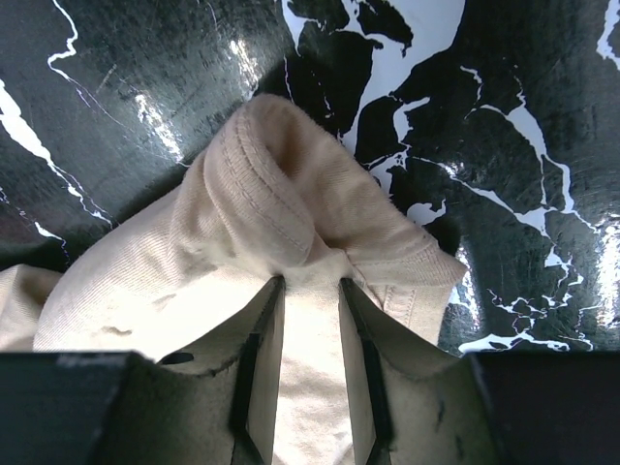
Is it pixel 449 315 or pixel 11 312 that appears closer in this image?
pixel 449 315

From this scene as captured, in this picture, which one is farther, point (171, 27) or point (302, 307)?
point (302, 307)

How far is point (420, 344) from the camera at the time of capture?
0.08 metres

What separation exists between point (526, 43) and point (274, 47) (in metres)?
0.06

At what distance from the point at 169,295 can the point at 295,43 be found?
0.348 ft

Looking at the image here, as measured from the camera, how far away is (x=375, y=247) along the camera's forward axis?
12.6 cm

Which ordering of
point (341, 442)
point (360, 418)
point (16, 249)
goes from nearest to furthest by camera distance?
point (360, 418), point (16, 249), point (341, 442)

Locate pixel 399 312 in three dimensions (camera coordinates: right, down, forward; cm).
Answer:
(3.3, 2.9, 14.5)

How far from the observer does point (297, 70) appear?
3.87 inches

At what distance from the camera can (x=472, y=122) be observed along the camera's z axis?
0.10m

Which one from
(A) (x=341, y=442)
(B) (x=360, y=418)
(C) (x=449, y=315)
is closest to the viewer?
(B) (x=360, y=418)

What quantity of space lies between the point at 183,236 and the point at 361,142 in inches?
2.55

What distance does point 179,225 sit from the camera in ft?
0.41

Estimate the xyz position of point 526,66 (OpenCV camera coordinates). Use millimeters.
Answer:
(50, -40, 89)

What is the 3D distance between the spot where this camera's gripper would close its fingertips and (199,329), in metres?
0.06

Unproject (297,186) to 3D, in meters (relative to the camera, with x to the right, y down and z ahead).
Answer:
(-0.005, -0.015, 0.116)

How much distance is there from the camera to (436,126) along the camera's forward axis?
10.2cm

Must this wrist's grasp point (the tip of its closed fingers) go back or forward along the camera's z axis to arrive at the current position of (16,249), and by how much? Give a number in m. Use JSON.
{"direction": "forward", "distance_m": 0.025}

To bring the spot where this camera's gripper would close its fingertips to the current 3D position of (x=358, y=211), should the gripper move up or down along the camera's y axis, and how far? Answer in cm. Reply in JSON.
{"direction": "up", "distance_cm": 2.7}

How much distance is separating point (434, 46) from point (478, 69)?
0.01 m

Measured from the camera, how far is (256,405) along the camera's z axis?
78mm

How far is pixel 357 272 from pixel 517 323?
0.07 metres

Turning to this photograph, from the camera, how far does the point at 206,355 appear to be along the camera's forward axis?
0.247 feet

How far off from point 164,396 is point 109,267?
114mm

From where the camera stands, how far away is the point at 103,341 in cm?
16.4

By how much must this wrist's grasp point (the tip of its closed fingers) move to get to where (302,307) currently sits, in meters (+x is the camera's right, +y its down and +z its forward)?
(-0.003, 0.010, 0.006)

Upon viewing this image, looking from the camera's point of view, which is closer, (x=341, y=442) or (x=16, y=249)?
(x=16, y=249)
